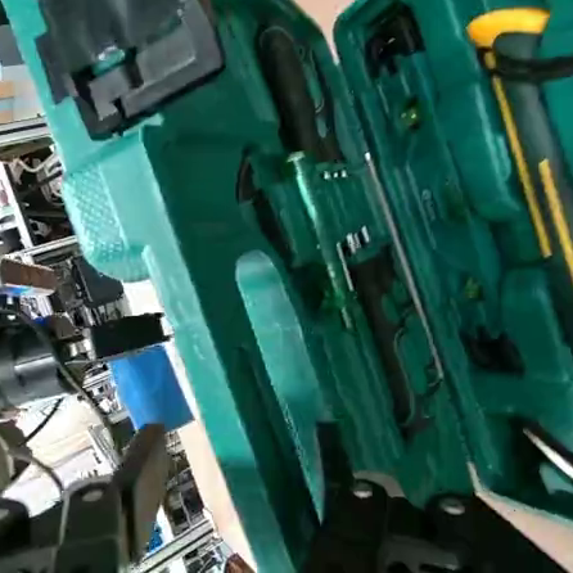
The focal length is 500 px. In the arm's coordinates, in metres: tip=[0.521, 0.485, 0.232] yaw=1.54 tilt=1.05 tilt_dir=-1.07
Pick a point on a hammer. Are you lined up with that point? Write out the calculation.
Hammer: at (550, 213)
Spot straight below the gripper: (299, 410)
Error right in the image ≈ -0.022 m (measured parallel to the ground, though from here the point appears right of the landing spot)
Error up in the image ≈ 0.012 m
Image right, in the arm's axes = (cos(yaw), sin(yaw)) = (cos(1.54), sin(1.54)) = (0.031, 1.000)
Image up, in the arm's axes = (-sin(yaw), cos(yaw)) = (-1.000, 0.031)
Move = error right × image right + error up × image up = -0.022 × (0.031, 1.000) + 0.012 × (-1.000, 0.031) = (-0.013, -0.022) m
Goal = tip + move = (0.521, 0.485) + (-0.013, -0.022) = (0.508, 0.463) m
Length of the move = √((-0.013)² + (-0.022)²) = 0.026 m
Lined up (within 0.02 m)? 0.026 ≥ 0.02, so no
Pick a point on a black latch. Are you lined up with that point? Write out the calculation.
Black latch: at (121, 28)
Spot straight below the gripper: (299, 410)
Error right in the image ≈ -0.040 m
Error up in the image ≈ 0.114 m
Image right, in the arm's axes = (cos(yaw), sin(yaw)) = (cos(1.54), sin(1.54)) = (0.031, 1.000)
Image up, in the arm's axes = (-sin(yaw), cos(yaw)) = (-1.000, 0.031)
Move = error right × image right + error up × image up = -0.040 × (0.031, 1.000) + 0.114 × (-1.000, 0.031) = (-0.115, -0.036) m
Goal = tip + move = (0.521, 0.485) + (-0.115, -0.036) = (0.406, 0.449) m
Length of the move = √((-0.115)² + (-0.036)²) = 0.121 m
Lined up (within 0.02 m)? 0.121 ≥ 0.02, so no
